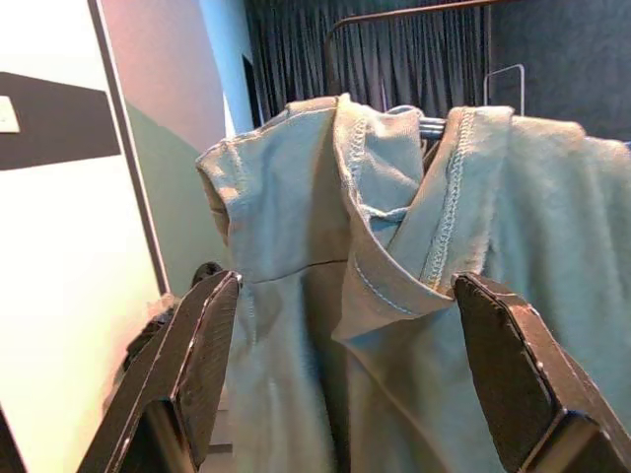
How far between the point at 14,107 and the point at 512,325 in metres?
1.111

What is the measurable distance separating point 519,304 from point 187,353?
0.069 metres

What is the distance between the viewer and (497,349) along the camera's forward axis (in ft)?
0.272

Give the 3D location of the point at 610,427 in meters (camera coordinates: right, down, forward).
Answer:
(0.046, 0.030, 0.062)

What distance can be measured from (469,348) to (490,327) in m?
0.015

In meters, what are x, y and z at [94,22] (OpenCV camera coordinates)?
(-0.683, -0.647, 1.216)

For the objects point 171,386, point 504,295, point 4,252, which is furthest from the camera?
point 4,252

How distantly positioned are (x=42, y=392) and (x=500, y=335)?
1.039 metres

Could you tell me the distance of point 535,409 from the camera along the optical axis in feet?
0.227

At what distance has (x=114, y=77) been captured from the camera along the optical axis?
50.67 inches

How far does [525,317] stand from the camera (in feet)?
0.265

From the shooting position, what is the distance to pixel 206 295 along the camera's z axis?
9.1 centimetres

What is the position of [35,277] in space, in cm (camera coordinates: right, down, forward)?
(-61.8, 9.7, 86.6)

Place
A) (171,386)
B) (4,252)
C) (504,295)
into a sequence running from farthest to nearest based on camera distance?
1. (4,252)
2. (504,295)
3. (171,386)

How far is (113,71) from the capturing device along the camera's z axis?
128.4cm

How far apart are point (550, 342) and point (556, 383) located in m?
0.010

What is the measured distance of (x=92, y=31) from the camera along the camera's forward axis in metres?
1.201

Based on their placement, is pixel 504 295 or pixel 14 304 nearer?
pixel 504 295

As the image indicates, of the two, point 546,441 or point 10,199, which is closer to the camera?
point 546,441

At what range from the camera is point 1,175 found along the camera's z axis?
2.710ft

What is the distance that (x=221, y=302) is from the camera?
0.309 feet

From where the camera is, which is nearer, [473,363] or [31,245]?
[473,363]

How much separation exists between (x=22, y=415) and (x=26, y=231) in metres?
0.379
